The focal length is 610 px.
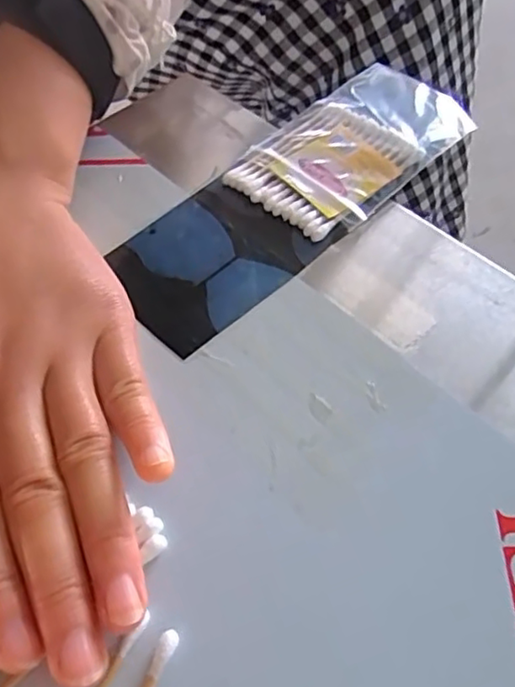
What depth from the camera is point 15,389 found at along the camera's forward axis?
0.18m

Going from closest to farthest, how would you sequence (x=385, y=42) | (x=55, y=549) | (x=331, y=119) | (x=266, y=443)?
(x=55, y=549) → (x=266, y=443) → (x=331, y=119) → (x=385, y=42)

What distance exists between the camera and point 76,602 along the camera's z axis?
6.38 inches

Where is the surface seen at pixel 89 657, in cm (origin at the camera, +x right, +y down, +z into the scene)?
(-4.2, 7.9, 15.5)

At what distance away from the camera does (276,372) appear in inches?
8.43

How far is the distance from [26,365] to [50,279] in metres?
0.03

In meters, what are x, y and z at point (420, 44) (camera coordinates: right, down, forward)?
(0.099, -0.182, 0.366)

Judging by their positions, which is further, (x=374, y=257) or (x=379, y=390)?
(x=374, y=257)

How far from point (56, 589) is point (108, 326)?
0.08 m

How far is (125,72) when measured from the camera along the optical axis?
0.25 metres

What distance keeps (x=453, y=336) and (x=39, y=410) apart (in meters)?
0.14

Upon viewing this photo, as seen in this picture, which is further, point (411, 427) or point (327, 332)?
point (327, 332)

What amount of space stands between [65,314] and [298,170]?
120mm

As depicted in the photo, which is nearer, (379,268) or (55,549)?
(55,549)

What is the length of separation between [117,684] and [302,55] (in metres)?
0.36

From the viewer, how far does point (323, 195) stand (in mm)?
252

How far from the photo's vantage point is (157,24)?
0.844ft

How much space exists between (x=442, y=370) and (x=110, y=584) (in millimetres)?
126

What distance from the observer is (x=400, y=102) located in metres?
0.29

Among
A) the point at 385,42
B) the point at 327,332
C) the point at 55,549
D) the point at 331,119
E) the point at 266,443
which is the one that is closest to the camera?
the point at 55,549

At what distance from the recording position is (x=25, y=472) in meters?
0.17

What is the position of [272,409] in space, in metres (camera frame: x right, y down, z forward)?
(0.005, 0.022, 0.206)

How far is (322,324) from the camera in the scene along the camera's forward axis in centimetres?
22.5
